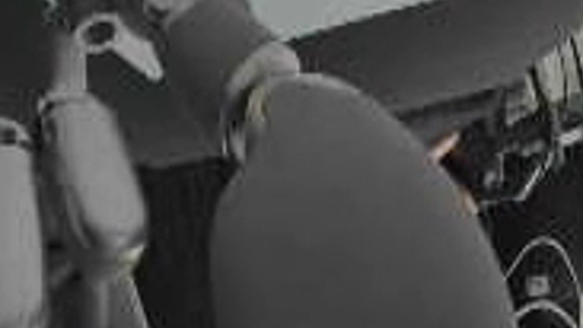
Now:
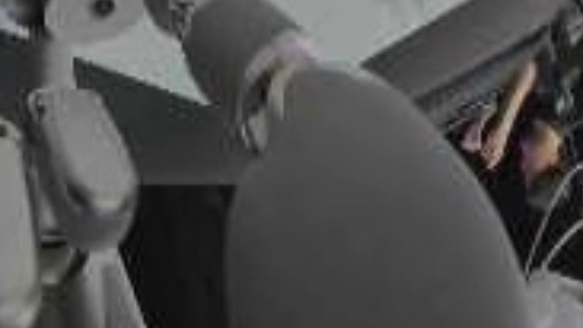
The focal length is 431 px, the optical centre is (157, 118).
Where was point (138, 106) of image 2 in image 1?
out of view
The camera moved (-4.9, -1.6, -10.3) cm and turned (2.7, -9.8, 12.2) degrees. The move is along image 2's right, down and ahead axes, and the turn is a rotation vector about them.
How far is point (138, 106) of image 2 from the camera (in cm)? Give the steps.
In image 1: out of view, so can't triangulate
Depth ≈ 28.1 cm
